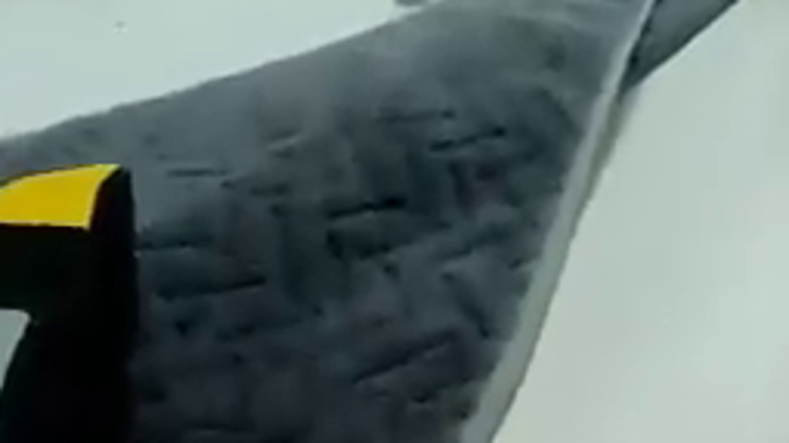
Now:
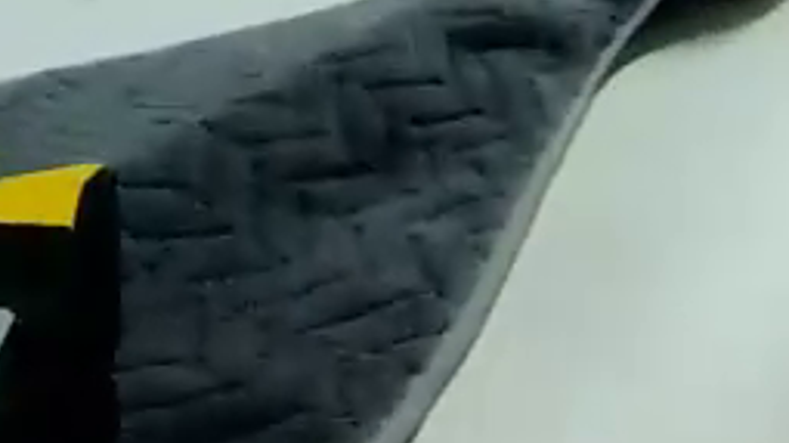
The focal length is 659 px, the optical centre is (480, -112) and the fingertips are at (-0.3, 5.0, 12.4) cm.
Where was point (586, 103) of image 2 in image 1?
[611, 118]
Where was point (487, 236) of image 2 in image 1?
[524, 269]
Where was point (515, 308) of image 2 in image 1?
[556, 335]
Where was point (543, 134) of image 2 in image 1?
[569, 154]
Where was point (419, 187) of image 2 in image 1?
[450, 222]
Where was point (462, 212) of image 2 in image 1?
[495, 246]
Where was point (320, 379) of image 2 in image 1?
[372, 433]
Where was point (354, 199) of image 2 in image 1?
[386, 238]
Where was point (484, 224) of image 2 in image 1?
[520, 257]
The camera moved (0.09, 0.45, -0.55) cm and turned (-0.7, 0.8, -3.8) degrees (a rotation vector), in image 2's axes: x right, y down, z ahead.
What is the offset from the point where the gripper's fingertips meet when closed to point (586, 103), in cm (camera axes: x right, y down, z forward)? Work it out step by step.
In image 1: (611, 118)
Lens distortion: too large to triangulate
Estimated depth ≈ 24.2 cm
Right of the camera ≈ 4.1 cm
Down from the camera ≈ 8.3 cm
Offset = (right, down, depth) - fingertips = (4.1, 8.3, 24.2) - (-0.3, 5.0, 12.4) = (4.4, 3.3, 11.8) cm
Is that point where the fingertips would close? no
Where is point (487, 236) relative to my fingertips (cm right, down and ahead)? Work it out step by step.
In image 1: (524, 269)
Lens distortion: too large to triangulate
Estimated depth ≈ 16.4 cm
Right of the camera ≈ 0.2 cm
Down from the camera ≈ 9.6 cm
Offset = (right, down, depth) - fingertips = (0.2, 9.6, 16.4) - (-0.3, 5.0, 12.4) = (0.5, 4.6, 4.0) cm
Is that point where the fingertips would close? no
